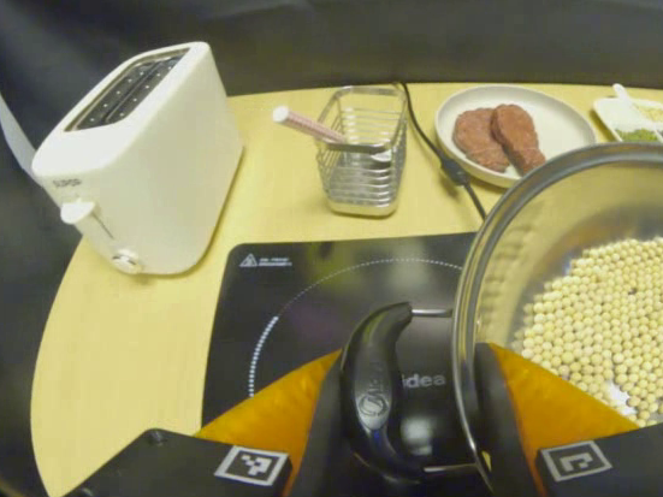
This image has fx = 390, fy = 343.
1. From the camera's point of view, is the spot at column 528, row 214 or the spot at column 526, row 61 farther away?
the spot at column 526, row 61
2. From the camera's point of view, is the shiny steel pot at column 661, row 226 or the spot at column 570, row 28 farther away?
the spot at column 570, row 28
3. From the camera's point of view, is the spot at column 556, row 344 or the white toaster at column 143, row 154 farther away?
the white toaster at column 143, row 154
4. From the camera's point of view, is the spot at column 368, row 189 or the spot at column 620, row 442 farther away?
the spot at column 368, row 189
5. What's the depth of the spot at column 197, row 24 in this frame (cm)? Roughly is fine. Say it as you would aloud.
forty-two centimetres
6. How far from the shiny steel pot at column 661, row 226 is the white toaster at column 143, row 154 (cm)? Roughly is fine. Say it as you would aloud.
thirty-seven centimetres
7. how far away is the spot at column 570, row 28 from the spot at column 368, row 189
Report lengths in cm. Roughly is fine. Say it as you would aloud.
forty centimetres
